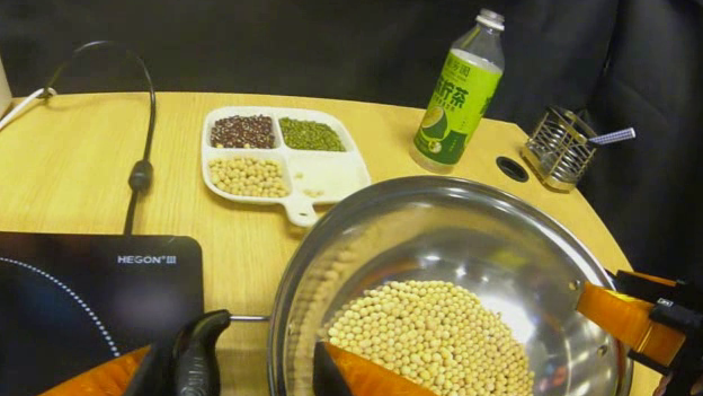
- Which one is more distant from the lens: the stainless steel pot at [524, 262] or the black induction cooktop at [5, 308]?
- The stainless steel pot
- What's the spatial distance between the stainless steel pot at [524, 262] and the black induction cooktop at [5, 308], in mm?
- 341 mm
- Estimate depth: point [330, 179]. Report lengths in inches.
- 12.4 in
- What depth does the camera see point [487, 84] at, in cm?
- 31.9 cm
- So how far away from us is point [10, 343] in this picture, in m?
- 0.098 m
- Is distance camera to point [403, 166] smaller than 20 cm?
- No
